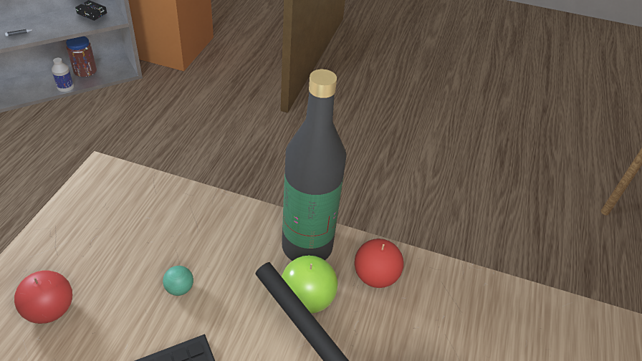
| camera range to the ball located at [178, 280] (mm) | 741 |
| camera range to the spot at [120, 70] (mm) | 2320 |
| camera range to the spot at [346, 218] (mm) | 1881 |
